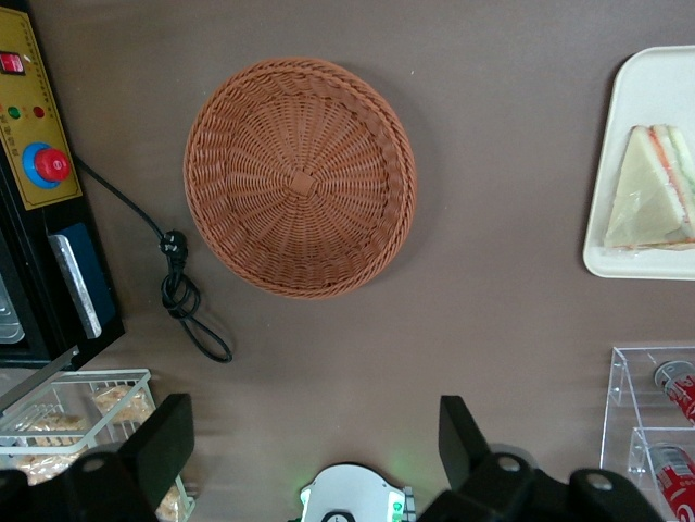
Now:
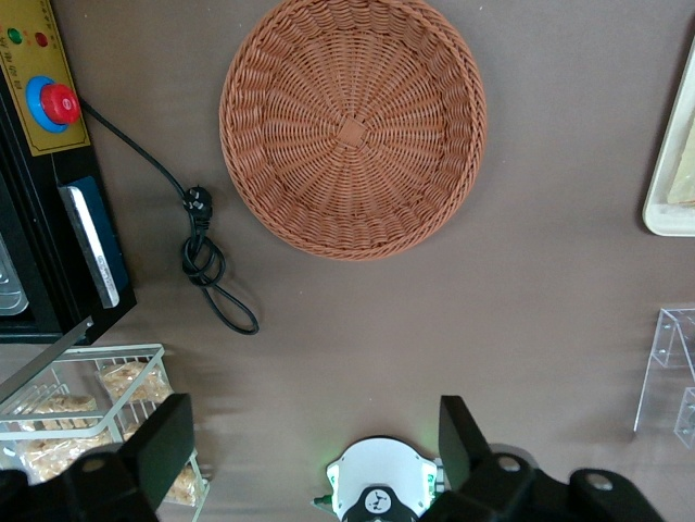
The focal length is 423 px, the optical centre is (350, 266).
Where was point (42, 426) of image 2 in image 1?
[35, 442]
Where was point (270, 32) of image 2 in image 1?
[223, 101]
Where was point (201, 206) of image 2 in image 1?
[175, 248]
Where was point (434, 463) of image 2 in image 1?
[403, 492]
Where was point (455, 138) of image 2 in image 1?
[394, 188]
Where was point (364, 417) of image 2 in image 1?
[333, 443]
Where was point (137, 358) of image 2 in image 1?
[126, 381]
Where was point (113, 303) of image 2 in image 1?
[96, 335]
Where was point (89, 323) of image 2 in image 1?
[75, 352]
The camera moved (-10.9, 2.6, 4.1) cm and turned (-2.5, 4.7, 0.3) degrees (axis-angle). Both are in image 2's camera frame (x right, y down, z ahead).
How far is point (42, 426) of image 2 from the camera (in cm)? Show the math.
In image 1: (35, 442)
Lens distortion: small
Corrected for the turn = (35, 442) rotated by (2.5, -4.7, -0.3) degrees = (-15, 434)
Shift in x = -15 - 42 = -57 px
Pixels from centre = -15 - 350 = -365 px
Depth = (focal length × move right - pixels from centre × move ahead) / shift = (423 × (-10.9) - (-365) × 4.1) / (-57) = (-4610.7 - (-1496.5)) / (-57) = -3114.2 / (-57) = 54.6 cm
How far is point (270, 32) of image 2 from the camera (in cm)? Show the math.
In image 1: (223, 101)
Lens distortion: small
Corrected for the turn = (223, 101) rotated by (2.5, -4.7, -0.3) degrees = (180, 75)
Shift in x = 180 - 270 = -90 px
Pixels from centre = 180 - 350 = -170 px
Depth = (focal length × move right - pixels from centre × move ahead) / shift = (423 × (-10.9) - (-170) × 4.1) / (-90) = (-4610.7 - (-697)) / (-90) = -3913.7 / (-90) = 43.5 cm
